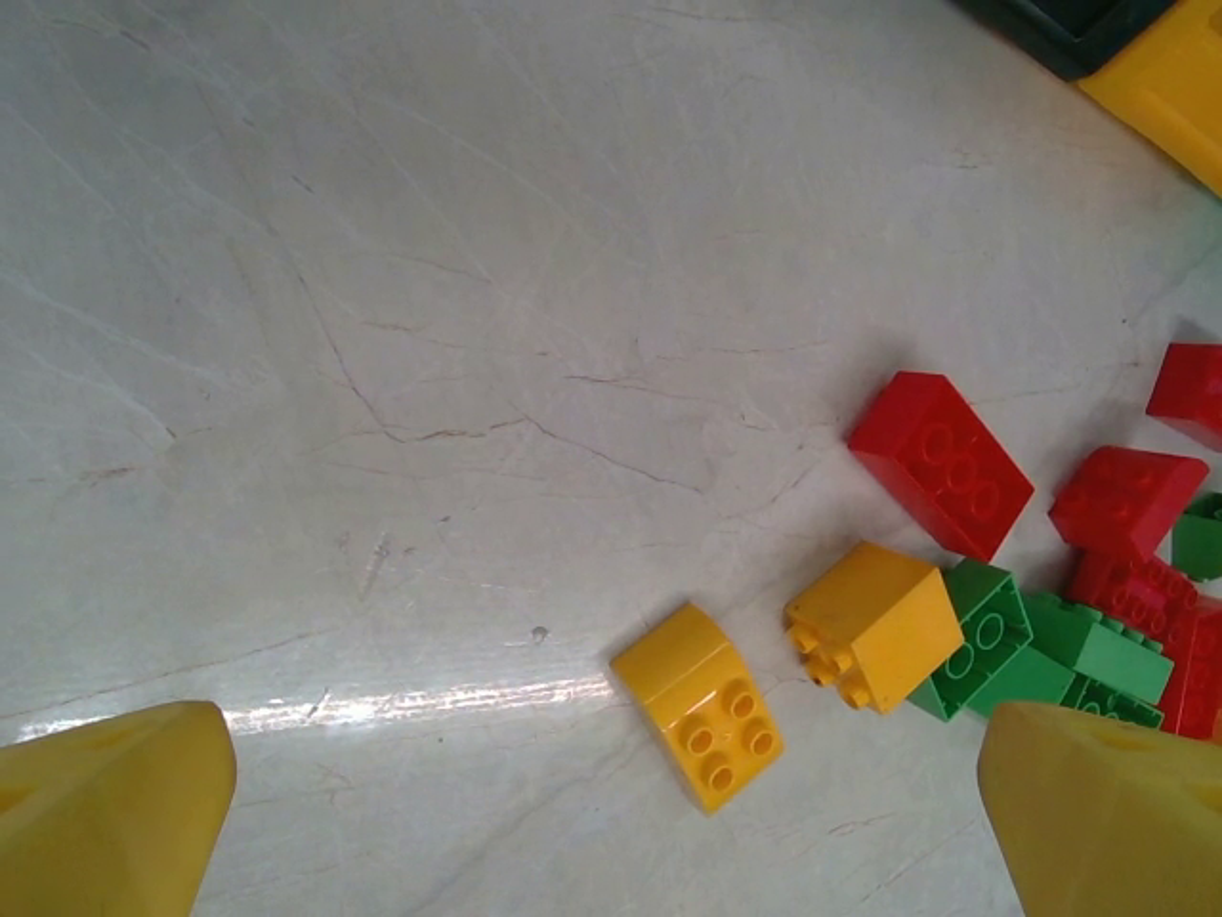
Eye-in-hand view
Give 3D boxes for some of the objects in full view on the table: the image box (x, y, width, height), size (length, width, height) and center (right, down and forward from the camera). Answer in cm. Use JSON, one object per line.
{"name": "yellow toy brick", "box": [611, 604, 172, 210], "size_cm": [5.2, 3.2, 2.3], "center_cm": [2.6, 7.4, 22.4]}
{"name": "yellow toy brick", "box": [785, 543, 179, 170], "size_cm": [4.3, 3.3, 3.2], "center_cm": [8.1, 5.3, 24.2]}

